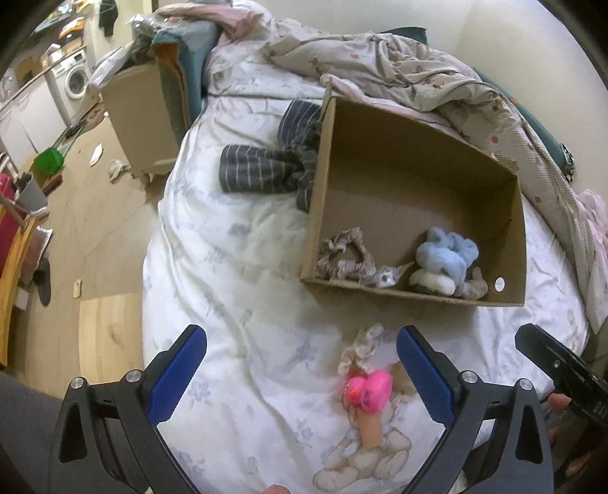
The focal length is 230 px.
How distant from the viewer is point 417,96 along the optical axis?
0.52 metres

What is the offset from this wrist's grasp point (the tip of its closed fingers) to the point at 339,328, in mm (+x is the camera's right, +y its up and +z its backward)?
(42, -40, -112)

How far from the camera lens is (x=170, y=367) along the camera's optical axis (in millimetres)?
71

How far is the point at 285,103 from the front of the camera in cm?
47.9

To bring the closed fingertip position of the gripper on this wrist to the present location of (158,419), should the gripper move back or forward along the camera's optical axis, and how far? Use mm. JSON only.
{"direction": "back", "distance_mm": 76}

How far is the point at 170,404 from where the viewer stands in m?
0.06

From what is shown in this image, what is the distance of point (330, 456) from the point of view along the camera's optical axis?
0.17m

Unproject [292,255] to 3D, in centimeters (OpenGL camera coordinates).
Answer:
(-1.1, 0.3, -27.6)

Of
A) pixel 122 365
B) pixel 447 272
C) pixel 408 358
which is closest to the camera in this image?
pixel 408 358

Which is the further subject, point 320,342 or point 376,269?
point 376,269

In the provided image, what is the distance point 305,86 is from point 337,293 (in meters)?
0.57

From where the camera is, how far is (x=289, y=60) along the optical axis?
0.56 metres

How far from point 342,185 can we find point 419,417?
30.4 cm

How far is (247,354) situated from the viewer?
21.7 cm

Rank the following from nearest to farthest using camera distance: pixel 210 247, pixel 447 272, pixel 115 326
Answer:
pixel 447 272 < pixel 210 247 < pixel 115 326

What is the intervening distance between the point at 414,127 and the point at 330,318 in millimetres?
233

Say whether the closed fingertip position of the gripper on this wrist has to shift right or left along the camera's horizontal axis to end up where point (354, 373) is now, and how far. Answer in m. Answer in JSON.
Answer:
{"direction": "right", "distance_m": 0.052}

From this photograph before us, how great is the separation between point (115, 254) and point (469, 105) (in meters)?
1.41

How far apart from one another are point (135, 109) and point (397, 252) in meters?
0.87

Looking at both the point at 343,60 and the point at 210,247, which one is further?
the point at 343,60

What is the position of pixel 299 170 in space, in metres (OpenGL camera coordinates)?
(-0.003, 0.126, -0.317)

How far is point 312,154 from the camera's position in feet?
1.04

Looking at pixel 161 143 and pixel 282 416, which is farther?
pixel 161 143

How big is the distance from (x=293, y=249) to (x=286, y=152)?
0.15 m

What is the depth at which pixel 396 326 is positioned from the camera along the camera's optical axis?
0.25 m

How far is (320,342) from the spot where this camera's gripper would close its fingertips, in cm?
11.7

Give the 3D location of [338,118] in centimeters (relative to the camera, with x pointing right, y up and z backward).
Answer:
(4.0, 15.4, -22.2)
